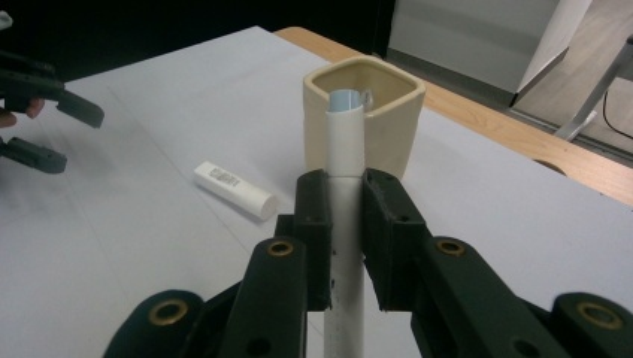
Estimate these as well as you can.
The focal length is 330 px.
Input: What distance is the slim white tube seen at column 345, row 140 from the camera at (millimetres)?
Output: The depth is 92 mm.
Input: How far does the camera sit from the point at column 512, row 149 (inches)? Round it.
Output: 16 in.
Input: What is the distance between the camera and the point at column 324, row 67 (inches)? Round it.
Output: 11 in.
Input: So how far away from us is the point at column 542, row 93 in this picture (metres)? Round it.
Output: About 1.67 m from the camera.
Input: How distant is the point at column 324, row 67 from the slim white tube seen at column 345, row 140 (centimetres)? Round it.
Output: That's roughly 21 cm.
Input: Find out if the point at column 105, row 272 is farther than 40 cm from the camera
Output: no
